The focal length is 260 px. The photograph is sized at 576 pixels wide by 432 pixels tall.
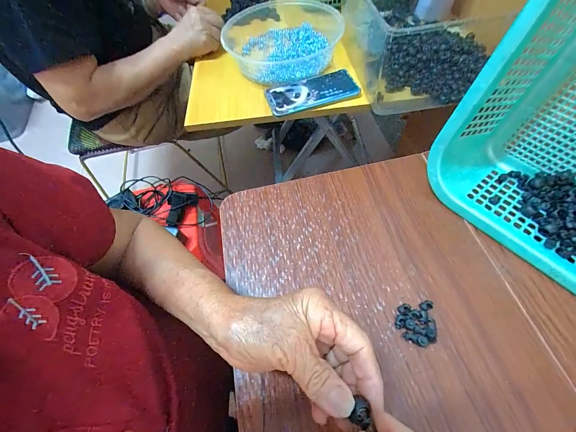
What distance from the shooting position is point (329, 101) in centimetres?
48.3

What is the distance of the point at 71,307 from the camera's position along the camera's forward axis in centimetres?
18.8

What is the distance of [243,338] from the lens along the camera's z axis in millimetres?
178

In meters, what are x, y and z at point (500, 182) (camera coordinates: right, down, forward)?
(0.272, -0.043, 0.335)

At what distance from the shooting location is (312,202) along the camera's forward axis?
1.123 feet

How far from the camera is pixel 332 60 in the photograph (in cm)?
53.7

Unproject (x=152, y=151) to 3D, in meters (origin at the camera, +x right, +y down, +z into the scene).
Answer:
(-0.625, -0.297, 1.209)

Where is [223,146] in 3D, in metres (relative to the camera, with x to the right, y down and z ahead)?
(-0.285, -0.308, 1.161)

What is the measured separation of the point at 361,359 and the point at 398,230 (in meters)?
0.182

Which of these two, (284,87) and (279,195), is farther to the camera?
(284,87)

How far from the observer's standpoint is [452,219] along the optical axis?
1.036 ft

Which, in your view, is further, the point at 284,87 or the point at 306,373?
the point at 284,87

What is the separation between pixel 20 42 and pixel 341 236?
62.6cm

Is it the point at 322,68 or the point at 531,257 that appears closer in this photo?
the point at 531,257

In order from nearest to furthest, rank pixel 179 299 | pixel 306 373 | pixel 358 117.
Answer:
pixel 306 373 < pixel 179 299 < pixel 358 117

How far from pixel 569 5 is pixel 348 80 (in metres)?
0.310

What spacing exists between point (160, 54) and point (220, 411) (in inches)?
25.83

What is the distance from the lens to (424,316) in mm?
254

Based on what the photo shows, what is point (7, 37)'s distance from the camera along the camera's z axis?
0.443 m

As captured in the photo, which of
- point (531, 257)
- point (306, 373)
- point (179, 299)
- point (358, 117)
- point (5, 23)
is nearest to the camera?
point (306, 373)

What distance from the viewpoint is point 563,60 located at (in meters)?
0.287

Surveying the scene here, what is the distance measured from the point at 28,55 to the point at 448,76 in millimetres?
764

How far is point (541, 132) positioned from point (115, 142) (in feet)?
2.775
